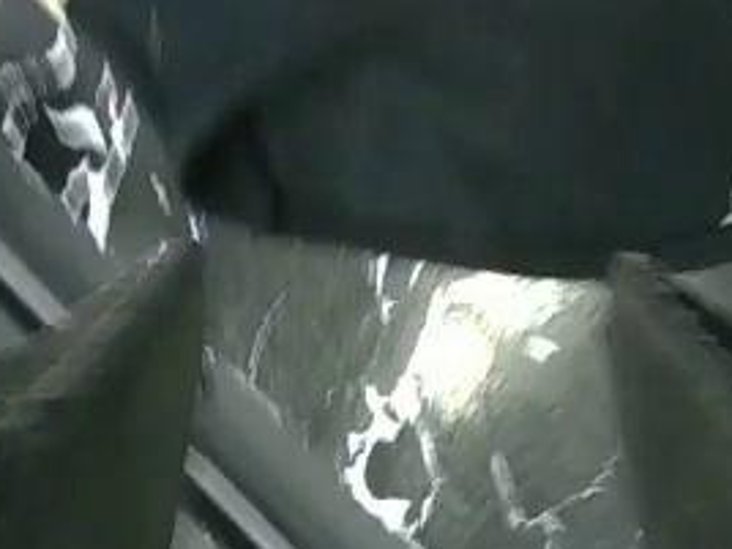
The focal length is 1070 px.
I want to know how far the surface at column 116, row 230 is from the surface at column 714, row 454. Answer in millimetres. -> 248
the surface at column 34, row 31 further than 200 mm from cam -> yes
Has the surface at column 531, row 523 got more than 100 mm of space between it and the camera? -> yes
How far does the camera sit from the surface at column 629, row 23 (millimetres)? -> 226
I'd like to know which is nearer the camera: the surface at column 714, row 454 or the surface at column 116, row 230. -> surface at column 714, row 454
